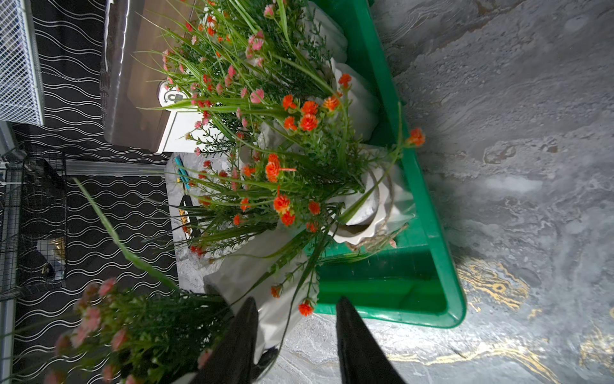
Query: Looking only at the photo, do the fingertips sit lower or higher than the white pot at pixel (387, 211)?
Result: lower
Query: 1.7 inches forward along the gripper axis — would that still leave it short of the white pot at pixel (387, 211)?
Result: yes
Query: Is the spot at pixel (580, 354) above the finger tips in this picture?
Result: no
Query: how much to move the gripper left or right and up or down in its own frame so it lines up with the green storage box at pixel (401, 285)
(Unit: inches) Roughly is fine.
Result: right: 4 and down: 4
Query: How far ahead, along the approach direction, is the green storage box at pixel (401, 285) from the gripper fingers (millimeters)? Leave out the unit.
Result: 98
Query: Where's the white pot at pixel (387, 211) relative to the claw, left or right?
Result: right
